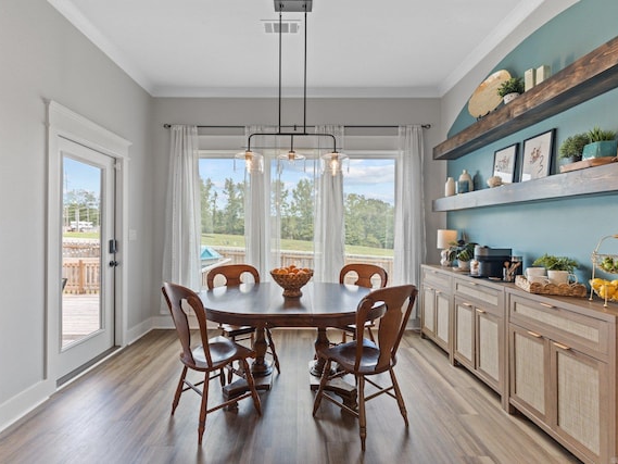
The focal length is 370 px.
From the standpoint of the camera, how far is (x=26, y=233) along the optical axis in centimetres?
248

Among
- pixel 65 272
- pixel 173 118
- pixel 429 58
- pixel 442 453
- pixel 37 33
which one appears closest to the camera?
pixel 442 453

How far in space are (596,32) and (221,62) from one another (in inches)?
126

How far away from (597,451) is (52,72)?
4.20 meters

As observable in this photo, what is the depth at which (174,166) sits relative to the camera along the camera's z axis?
4.53 m

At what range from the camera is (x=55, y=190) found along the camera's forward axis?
277 cm

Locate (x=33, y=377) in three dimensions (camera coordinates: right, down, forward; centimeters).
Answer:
(-196, 103, 253)

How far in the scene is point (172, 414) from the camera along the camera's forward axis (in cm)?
244

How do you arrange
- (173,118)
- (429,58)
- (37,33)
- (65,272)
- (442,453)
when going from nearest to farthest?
1. (442,453)
2. (37,33)
3. (65,272)
4. (429,58)
5. (173,118)

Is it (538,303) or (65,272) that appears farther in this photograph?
(65,272)

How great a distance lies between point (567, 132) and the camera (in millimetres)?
2576

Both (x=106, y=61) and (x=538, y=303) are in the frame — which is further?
(x=106, y=61)

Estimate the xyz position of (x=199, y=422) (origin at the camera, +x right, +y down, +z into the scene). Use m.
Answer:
(-0.68, 1.18, 2.25)

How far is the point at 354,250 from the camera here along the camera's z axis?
4.73m

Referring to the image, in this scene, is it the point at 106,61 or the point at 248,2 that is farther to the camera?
the point at 106,61

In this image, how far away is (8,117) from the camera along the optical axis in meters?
2.29

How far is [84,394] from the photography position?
2730 millimetres

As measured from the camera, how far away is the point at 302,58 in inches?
150

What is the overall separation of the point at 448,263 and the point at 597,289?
1922 millimetres

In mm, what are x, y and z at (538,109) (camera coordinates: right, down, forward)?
(1585, -850, 2589)

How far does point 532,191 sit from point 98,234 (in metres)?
3.81

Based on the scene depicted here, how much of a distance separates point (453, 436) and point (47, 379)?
286cm

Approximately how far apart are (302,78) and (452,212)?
238cm
